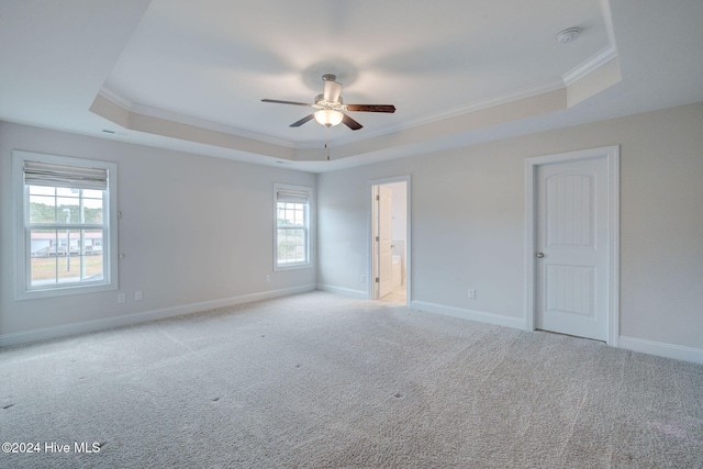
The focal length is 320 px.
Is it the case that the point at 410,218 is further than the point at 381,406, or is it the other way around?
the point at 410,218

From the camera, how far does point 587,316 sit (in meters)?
3.66

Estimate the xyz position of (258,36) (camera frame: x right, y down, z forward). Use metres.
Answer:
(-0.70, -1.49, 2.40)

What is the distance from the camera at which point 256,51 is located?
102 inches

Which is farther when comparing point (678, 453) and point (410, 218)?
point (410, 218)

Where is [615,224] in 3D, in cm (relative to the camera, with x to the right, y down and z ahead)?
(280, -10, 338)

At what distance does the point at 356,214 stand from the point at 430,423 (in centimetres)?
415

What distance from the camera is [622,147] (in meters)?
3.34

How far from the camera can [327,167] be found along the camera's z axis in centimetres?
594

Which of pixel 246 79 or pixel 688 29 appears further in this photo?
pixel 246 79

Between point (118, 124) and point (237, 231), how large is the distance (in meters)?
2.27

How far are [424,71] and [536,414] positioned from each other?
2.90 metres

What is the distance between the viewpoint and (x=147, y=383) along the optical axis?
104 inches

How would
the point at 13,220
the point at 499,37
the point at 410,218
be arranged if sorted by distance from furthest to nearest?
the point at 410,218, the point at 13,220, the point at 499,37

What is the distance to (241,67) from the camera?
286 centimetres

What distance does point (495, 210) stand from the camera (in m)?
4.24

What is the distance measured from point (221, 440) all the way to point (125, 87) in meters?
3.41

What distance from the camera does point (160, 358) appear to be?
3141mm

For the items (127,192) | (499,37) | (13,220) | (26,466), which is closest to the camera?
(26,466)

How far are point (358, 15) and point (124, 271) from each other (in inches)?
164

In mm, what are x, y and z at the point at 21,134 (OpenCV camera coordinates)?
(-3638, -1102, 3518)

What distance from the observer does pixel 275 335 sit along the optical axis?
150 inches

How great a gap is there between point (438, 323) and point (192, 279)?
145 inches
